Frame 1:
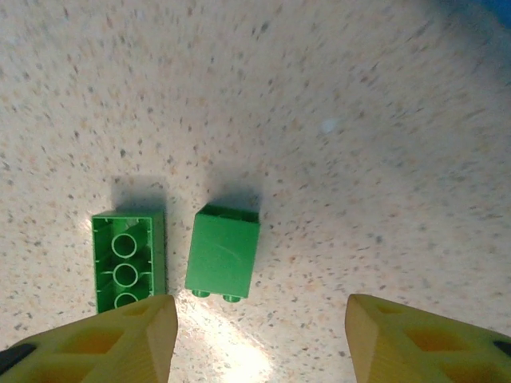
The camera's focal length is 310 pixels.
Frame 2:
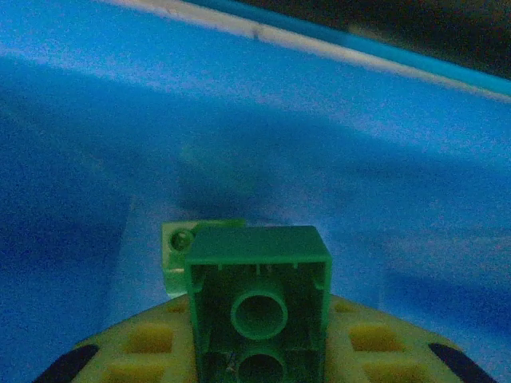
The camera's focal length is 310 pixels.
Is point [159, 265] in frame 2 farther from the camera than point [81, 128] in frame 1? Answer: no
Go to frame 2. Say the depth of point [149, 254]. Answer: 14.0 centimetres
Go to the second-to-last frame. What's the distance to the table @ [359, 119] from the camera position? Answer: 17.5 centimetres
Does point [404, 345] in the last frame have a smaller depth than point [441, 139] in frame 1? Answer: yes
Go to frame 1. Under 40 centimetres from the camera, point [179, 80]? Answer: yes
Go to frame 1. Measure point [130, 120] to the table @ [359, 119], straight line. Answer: 12.9 centimetres
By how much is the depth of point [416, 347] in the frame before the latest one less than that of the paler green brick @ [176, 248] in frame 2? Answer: 5.2 centimetres
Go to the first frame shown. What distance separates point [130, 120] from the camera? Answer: 17.4 centimetres
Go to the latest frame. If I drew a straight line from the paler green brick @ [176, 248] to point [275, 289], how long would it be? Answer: 5.3 centimetres
